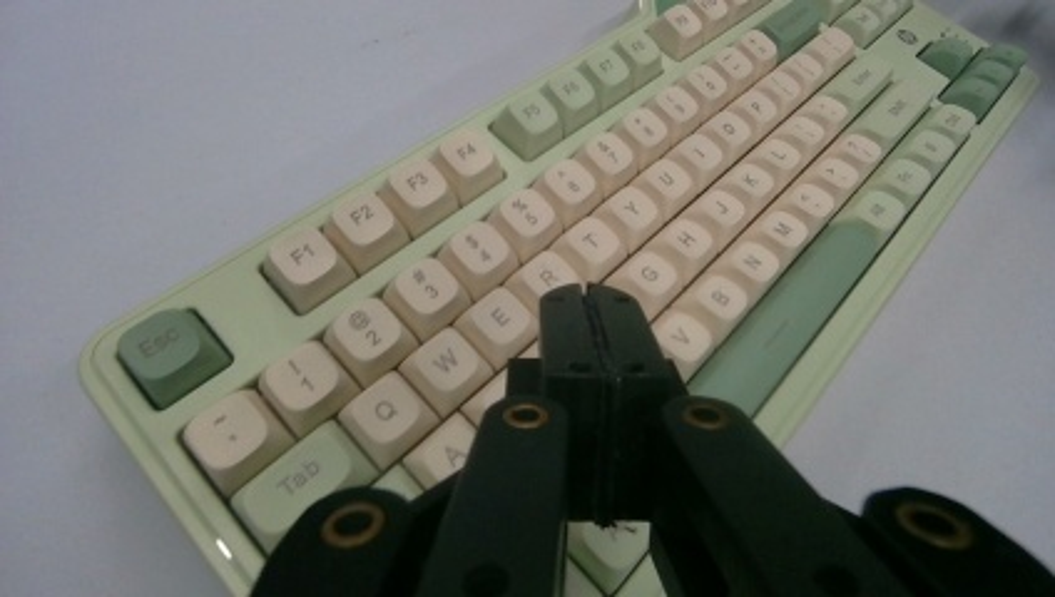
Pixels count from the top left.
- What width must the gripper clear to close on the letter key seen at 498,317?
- 1.8 centimeters
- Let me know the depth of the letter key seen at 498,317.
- 14.5 centimeters
